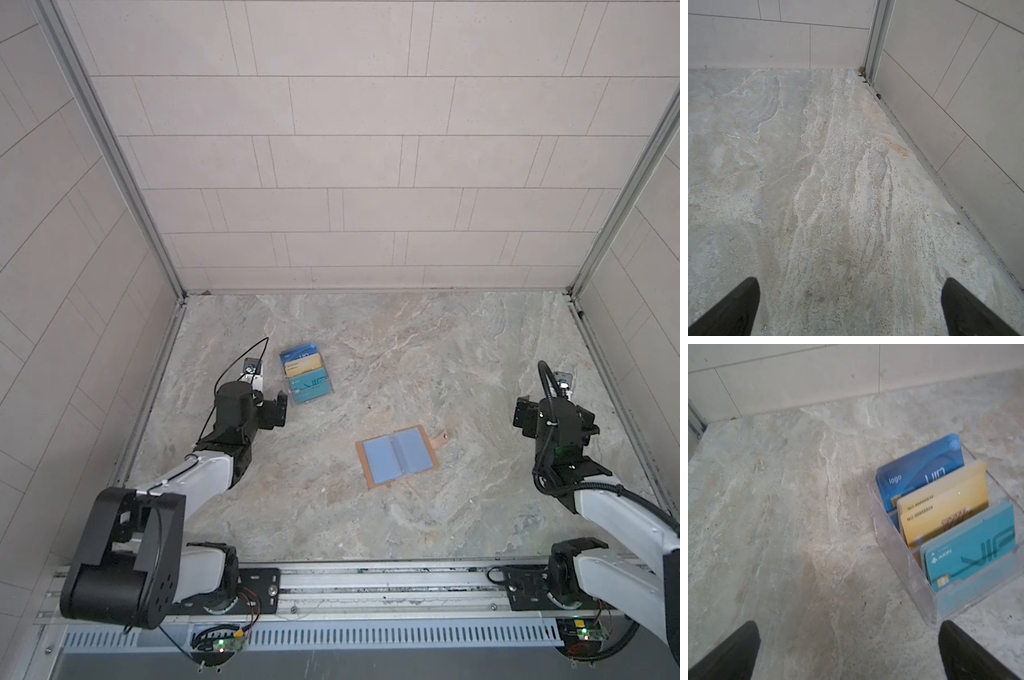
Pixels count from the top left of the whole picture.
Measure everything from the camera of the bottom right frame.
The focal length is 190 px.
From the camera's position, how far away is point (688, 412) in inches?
15.29

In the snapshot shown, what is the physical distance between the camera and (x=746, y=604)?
0.610 ft

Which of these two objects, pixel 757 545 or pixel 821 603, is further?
pixel 757 545

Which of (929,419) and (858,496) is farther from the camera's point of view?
(929,419)

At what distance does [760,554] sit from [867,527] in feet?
0.428

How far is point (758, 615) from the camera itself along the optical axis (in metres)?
0.179

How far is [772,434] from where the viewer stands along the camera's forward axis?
348 millimetres

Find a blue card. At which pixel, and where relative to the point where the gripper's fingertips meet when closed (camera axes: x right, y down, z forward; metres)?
(923, 471), offset (0.067, -0.090, 0.087)

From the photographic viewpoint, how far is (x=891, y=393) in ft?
1.265

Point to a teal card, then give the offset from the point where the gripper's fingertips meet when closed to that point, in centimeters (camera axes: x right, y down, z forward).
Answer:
(972,544), offset (10.1, -3.0, 6.6)

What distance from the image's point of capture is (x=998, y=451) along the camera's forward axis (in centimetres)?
27.4

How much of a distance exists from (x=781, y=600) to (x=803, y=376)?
1.290ft

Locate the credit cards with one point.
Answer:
(942, 507)

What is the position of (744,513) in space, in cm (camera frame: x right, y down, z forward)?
(-15.5, 0.2, 25.3)

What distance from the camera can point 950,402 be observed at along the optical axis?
1.154ft

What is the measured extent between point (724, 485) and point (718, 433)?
0.488ft

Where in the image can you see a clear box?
(894, 536)

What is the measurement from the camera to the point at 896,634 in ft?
0.530

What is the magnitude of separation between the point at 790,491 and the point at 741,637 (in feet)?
0.690

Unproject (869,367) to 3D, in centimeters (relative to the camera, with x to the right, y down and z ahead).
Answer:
(2.6, -26.7, 38.9)

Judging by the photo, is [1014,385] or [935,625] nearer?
[935,625]
